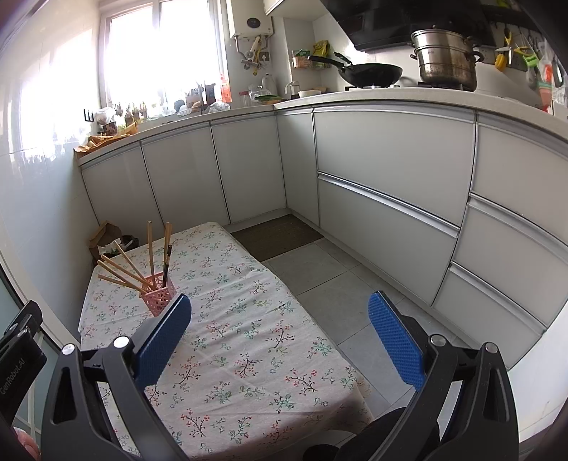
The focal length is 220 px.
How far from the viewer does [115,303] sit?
19.26 inches

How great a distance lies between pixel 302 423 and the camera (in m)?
0.241

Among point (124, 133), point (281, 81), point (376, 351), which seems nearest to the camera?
point (376, 351)

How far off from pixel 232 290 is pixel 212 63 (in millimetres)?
1834

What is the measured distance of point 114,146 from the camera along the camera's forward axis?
0.843 m

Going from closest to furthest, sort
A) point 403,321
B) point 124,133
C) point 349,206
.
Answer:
point 403,321 → point 349,206 → point 124,133

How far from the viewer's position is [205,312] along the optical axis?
18.52 inches

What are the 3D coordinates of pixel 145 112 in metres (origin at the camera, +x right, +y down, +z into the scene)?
(-1.061, -0.921, 1.278)

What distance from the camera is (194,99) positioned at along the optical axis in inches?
53.17

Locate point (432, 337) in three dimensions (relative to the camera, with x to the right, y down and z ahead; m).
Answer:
(0.060, 0.043, 0.067)

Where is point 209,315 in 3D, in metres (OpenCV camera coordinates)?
(-0.171, 0.195, 0.462)

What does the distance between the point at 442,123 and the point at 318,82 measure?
4.370 ft

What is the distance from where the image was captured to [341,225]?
1.025 metres

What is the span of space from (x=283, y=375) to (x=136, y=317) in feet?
1.332

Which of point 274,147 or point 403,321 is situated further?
point 274,147

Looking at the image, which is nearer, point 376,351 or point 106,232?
point 376,351

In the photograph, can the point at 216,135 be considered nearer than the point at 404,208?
No

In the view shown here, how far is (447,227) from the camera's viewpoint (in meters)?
0.517

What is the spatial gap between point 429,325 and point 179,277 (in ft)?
2.928

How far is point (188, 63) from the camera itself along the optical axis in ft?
4.267

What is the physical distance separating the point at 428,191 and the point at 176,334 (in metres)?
0.682

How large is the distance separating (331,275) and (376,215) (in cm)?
36.0

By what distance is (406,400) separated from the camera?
43.3 centimetres
